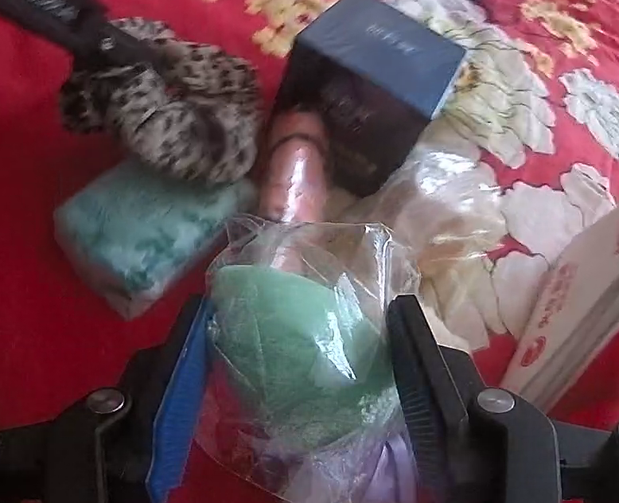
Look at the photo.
deeper object, the spot at (554, 153) vs the spot at (395, 314):
the spot at (554, 153)
farther object (the spot at (338, 444) | the spot at (453, 118)):
the spot at (453, 118)
farther object (the spot at (320, 30) | the spot at (492, 284)):
the spot at (492, 284)
